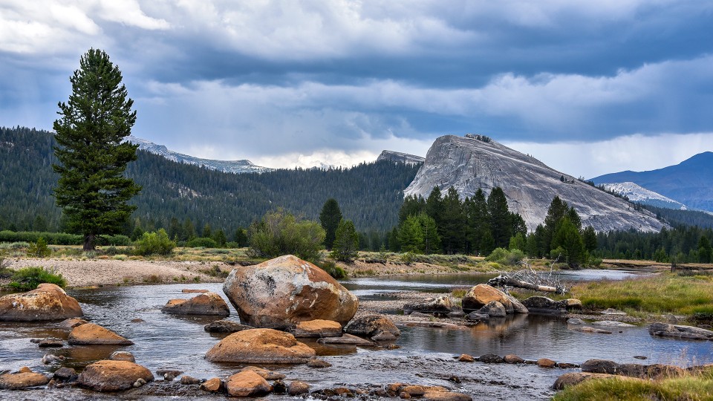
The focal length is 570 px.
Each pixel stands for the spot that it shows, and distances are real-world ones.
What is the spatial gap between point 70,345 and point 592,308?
103 ft

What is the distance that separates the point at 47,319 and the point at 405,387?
19.4 meters

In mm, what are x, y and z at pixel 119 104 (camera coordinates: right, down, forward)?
(-25342, -10272, 60750)

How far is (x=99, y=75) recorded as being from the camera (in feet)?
197

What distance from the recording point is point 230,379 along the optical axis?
15219 mm

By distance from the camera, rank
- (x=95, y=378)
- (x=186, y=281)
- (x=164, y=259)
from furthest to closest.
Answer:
(x=164, y=259) > (x=186, y=281) > (x=95, y=378)

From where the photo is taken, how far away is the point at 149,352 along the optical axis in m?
20.0

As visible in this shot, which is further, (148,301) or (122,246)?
(122,246)

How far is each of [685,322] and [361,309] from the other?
59.6 ft

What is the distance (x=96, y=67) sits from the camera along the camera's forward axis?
6047 cm

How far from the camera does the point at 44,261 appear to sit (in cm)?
4672

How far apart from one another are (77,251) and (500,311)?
1854 inches

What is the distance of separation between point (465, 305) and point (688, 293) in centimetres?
1589

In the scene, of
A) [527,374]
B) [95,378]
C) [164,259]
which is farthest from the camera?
[164,259]

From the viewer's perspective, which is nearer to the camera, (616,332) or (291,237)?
(616,332)

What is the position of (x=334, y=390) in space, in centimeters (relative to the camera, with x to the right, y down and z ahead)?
(-58, 505, 1514)

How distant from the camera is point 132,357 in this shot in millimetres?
18406

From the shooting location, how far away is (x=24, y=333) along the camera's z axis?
22.7 meters

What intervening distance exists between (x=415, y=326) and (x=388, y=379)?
12288mm

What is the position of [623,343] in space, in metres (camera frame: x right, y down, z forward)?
(11.45, 6.13, 24.39)

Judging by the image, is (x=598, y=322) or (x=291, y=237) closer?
(x=598, y=322)

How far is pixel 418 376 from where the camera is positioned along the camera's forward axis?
57.3ft

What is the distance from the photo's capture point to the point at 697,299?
36219mm
